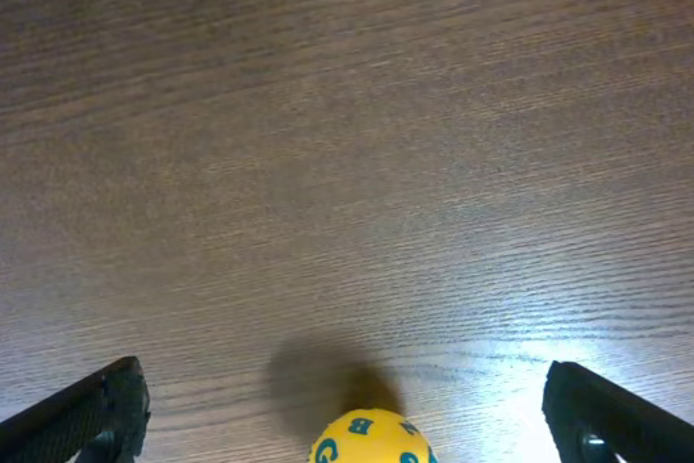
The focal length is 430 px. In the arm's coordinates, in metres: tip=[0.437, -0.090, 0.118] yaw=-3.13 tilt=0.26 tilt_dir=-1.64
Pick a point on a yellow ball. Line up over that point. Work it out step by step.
Yellow ball: at (371, 437)
Going straight down, the gripper lands at: (347, 251)
Offset right in the picture ≈ 0.010 m
Offset up in the picture ≈ -0.077 m
Picture right, in the arm's axes = (cos(yaw), sin(yaw)) = (cos(-3.13), sin(-3.13)) = (-1.000, -0.012)
Picture up, in the arm's axes = (-sin(yaw), cos(yaw)) = (0.012, -1.000)
Move = offset right × picture right + offset up × picture up = 0.010 × (-1.000, -0.012) + (-0.077) × (0.012, -1.000) = (-0.011, 0.077) m
New position = tip + move = (0.437, -0.090) + (-0.011, 0.077) = (0.426, -0.013) m
Distance to move = √((-0.011)² + 0.077²) = 0.078 m
Lined up before moving (within 0.02 m)? 0.078 ≥ 0.02, so no
